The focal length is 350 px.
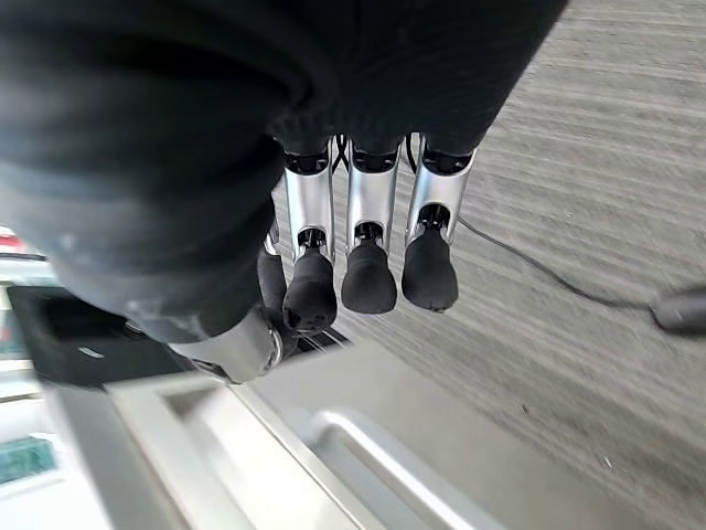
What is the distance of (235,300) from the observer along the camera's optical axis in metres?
0.08

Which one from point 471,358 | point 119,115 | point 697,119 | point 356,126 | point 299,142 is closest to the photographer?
point 119,115

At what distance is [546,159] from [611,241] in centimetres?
16.9

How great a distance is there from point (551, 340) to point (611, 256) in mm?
162

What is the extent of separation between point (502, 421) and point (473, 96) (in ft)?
2.30

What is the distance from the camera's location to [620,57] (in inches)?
20.72

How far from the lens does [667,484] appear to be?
0.51 metres

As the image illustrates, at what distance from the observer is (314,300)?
0.12 metres

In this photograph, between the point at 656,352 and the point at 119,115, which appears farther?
the point at 656,352

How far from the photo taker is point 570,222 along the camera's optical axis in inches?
22.54

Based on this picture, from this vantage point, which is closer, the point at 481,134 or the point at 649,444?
the point at 481,134

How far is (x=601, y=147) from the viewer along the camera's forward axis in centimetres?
54.5

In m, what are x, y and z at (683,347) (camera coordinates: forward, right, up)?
(0.496, 0.502, -0.092)

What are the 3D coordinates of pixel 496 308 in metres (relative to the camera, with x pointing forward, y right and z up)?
(0.644, 0.299, -0.047)

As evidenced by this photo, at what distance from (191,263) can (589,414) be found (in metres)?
0.70

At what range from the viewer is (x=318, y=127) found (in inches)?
3.05

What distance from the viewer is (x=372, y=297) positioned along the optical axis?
139 millimetres

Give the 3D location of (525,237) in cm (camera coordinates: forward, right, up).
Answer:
(61.3, 33.5, 8.0)

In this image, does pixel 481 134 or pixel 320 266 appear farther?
pixel 320 266

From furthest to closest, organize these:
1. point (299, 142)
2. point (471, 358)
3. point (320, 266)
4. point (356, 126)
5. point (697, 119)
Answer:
point (471, 358) → point (697, 119) → point (320, 266) → point (299, 142) → point (356, 126)

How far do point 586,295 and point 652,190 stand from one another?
177 mm

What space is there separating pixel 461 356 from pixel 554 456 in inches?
8.54

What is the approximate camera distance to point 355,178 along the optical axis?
0.14m
